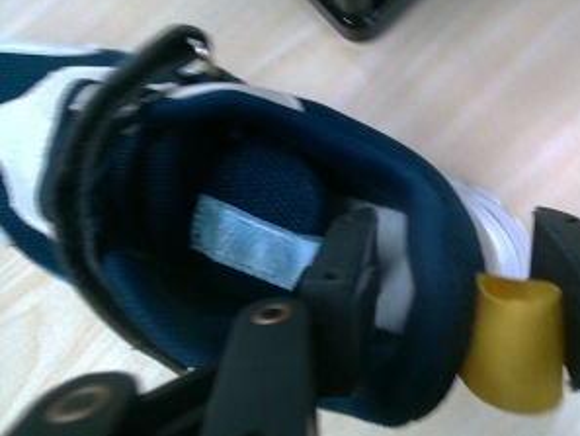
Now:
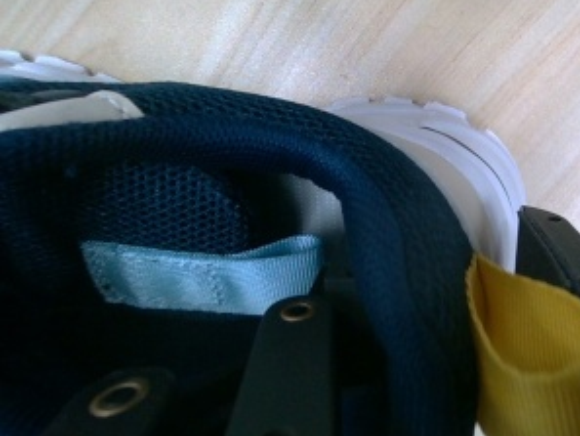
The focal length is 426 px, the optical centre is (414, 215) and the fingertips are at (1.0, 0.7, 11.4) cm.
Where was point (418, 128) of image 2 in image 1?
[467, 196]
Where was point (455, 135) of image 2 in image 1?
[491, 210]
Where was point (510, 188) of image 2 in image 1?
[522, 255]
